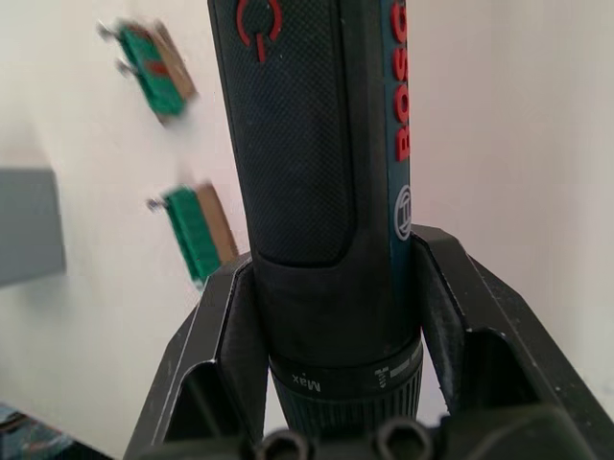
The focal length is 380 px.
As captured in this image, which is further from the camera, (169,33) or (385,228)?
(169,33)

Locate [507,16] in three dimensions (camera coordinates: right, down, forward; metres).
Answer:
(0.058, -0.061, 0.107)

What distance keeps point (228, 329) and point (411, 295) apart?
0.039 metres

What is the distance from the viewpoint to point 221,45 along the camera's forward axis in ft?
0.214

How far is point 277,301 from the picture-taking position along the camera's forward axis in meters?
0.077

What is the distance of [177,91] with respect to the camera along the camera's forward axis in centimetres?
17.7

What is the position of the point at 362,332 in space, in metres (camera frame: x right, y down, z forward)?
(0.011, 0.021, 0.074)

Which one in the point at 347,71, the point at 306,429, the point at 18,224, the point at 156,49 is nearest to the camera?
the point at 347,71

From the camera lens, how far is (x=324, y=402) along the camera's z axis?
0.268 ft

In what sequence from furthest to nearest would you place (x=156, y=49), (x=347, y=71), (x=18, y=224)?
(x=18, y=224) → (x=156, y=49) → (x=347, y=71)

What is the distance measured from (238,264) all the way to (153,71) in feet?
0.428

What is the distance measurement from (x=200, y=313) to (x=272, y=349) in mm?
21

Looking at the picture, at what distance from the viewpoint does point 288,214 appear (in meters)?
0.069

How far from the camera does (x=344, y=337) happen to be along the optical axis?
2.94 inches

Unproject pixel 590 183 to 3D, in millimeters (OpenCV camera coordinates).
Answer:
(84, -13, 110)

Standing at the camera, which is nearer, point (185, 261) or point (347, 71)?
point (347, 71)

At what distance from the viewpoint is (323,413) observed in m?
0.083

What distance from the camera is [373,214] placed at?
0.223 feet

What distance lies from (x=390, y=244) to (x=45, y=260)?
0.827ft

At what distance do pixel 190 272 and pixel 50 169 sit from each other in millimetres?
141

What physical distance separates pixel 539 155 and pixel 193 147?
0.144 metres

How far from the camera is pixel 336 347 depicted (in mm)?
76

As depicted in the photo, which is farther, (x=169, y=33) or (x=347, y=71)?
(x=169, y=33)
